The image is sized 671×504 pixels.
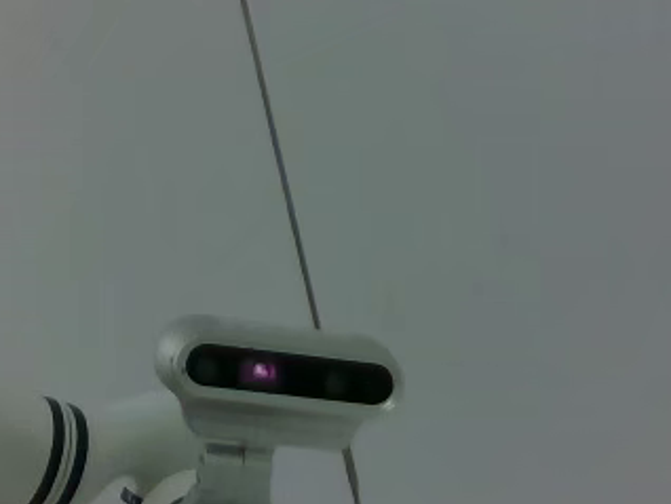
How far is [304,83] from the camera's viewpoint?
2.537ft

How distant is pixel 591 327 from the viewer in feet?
2.660

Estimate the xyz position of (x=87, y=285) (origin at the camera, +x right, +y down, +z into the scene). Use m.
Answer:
(-0.148, 0.020, 0.755)

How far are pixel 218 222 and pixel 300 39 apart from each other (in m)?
0.120

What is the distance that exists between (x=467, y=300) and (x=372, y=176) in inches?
3.85

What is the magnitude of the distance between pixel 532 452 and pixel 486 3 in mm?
280

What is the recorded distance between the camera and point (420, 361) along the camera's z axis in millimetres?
792

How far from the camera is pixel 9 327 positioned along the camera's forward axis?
748 millimetres

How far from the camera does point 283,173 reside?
773 mm

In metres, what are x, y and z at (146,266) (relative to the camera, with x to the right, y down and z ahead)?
(-0.113, 0.009, 0.760)

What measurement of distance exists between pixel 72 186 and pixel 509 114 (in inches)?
10.59

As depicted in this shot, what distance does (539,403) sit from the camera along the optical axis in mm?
807

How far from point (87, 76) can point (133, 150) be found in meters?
0.050

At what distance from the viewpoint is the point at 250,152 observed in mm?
768

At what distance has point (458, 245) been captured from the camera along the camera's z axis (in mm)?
794

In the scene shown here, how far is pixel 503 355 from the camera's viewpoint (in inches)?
31.56

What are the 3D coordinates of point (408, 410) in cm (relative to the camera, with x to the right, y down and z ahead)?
(4.5, 9.8, 79.1)

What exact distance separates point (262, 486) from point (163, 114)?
1.043 feet
